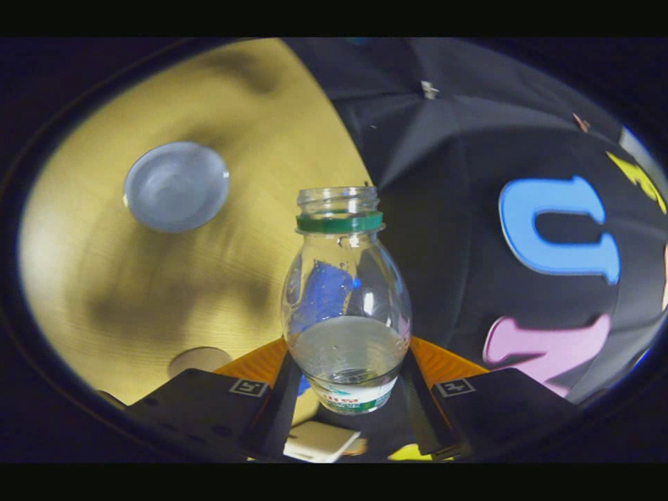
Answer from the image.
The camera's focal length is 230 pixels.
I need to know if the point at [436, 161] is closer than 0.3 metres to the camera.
nope
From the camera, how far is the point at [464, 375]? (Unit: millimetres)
roughly 70 millimetres
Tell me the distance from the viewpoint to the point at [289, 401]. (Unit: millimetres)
roughly 78 millimetres
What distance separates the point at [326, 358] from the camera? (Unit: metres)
roughly 0.087 metres
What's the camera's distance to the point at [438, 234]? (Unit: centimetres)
roughly 43.4 centimetres
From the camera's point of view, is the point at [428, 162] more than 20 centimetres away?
yep
